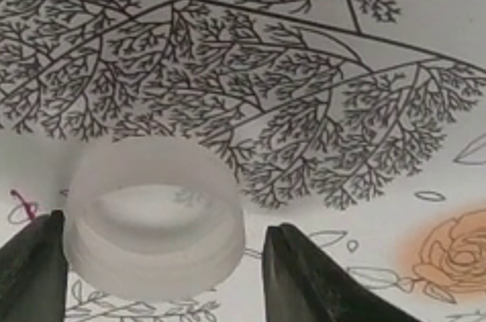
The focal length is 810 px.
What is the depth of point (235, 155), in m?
0.15
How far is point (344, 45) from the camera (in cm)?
13.1
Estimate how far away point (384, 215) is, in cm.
15.7
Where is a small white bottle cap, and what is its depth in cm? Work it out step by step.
Pixel: (154, 206)
Edges: (66, 219), (241, 219)
Size in pixels = 241 - 66 = 175 px
True size ≈ 3.3 cm
Depth = focal length × true size / size in pixels = 810 × 3.3 / 175 = 15.3 cm
